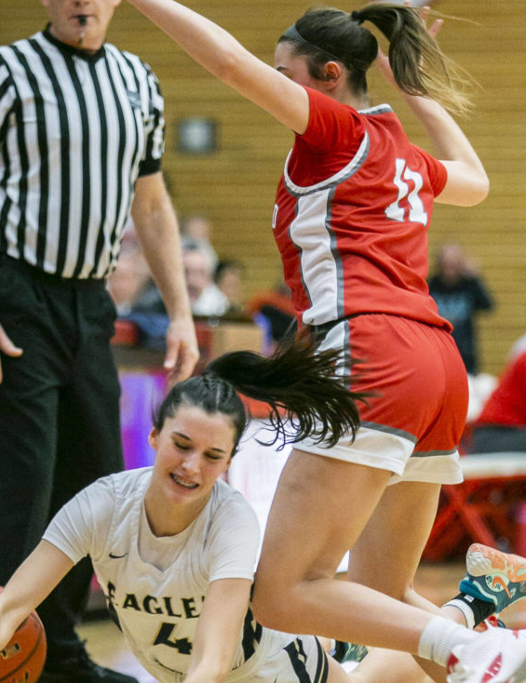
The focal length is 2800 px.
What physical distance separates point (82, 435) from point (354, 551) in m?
1.75

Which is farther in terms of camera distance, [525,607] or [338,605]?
[525,607]

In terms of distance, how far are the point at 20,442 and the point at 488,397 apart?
11.4 metres

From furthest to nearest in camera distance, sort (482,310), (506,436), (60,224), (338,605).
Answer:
1. (482,310)
2. (506,436)
3. (60,224)
4. (338,605)

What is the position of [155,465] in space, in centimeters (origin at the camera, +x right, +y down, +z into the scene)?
(-24, 28, 639)

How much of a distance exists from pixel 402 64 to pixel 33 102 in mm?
1677

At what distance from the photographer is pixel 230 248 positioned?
27.1m

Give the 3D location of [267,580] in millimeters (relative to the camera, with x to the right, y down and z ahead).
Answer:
(10, 514, 6018)

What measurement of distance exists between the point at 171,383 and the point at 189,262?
32.7 feet

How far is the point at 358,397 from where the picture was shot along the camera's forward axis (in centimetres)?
594

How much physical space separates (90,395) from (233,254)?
62.1 ft

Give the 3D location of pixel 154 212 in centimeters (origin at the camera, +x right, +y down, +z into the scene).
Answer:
(-34, -40, 867)

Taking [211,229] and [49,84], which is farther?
[211,229]

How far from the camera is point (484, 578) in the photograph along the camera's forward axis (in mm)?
6648

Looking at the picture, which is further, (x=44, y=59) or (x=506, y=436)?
(x=506, y=436)

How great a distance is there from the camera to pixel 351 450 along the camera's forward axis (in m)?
5.94

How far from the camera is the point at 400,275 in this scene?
626cm

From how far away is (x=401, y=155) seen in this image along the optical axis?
634cm

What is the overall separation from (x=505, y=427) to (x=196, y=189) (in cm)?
973

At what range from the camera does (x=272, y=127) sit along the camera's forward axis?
27.2 m

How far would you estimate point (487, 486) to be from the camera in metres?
18.2

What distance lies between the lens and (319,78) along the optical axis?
6.37 m

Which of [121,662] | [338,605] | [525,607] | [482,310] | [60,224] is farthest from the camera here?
[482,310]
